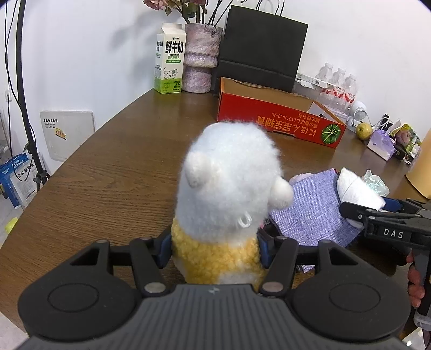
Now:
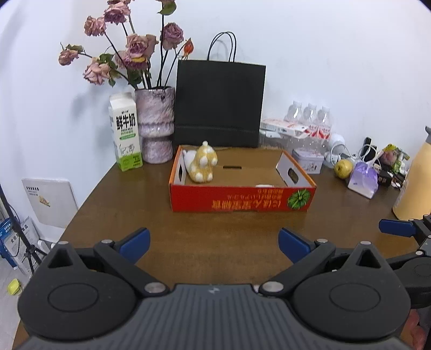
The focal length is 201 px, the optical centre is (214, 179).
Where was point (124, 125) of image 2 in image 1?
[172, 49]
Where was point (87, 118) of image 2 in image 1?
[127, 48]
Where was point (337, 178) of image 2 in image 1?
[358, 138]
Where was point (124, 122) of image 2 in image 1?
[172, 48]
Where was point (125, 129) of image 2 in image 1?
[172, 53]
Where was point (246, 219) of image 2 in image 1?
[285, 139]
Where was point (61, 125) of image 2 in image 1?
[96, 54]
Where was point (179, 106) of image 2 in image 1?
[226, 43]
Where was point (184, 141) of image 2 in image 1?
[226, 75]
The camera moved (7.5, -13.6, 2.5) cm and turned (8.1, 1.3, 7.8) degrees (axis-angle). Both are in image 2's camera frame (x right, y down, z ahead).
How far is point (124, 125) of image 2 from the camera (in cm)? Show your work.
Match in image 1: (172, 49)
Lens distortion: too large to triangulate
Depth by eye: about 52.0 cm
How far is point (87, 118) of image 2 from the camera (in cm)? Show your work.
Match in image 1: (127, 48)
Lens distortion: too large to triangulate
Depth by eye: about 65.1 cm
